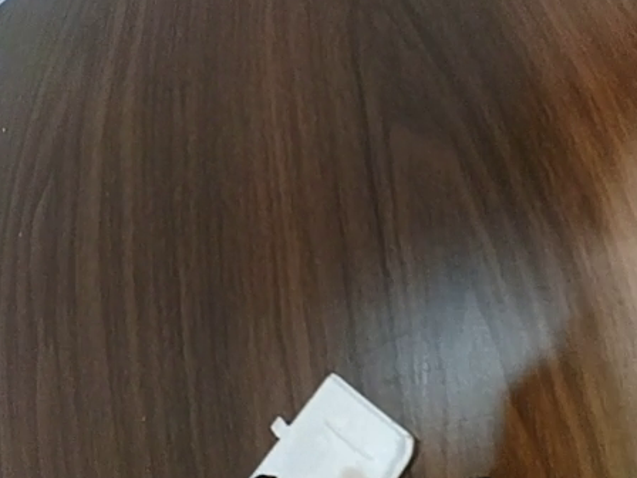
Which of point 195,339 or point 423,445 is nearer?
point 423,445

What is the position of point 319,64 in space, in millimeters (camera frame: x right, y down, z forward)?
(-1, -68, 180)

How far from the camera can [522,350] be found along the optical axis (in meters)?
0.12

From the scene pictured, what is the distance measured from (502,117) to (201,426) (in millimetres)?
143

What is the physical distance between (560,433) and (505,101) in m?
0.10

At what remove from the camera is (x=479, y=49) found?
6.11 inches

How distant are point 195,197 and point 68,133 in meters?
0.11

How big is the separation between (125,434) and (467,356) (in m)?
0.13

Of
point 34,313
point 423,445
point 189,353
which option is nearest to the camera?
point 423,445

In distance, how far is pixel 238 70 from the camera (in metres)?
0.20

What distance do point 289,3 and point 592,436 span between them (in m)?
0.20

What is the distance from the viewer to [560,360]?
11.5 cm

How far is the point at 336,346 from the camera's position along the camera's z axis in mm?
142

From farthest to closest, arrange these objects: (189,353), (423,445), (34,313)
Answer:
1. (34,313)
2. (189,353)
3. (423,445)

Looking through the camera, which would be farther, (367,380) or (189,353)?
(189,353)

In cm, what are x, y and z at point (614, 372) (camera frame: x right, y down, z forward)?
(7.9, 3.6, 10.8)

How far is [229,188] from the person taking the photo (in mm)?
177

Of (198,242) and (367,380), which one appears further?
(198,242)

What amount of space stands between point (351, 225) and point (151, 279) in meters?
0.08

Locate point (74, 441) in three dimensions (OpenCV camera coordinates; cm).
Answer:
(-10.4, 8.3, 17.2)

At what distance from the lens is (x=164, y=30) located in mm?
232

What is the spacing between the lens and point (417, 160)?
0.495ft

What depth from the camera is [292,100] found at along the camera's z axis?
0.18 m
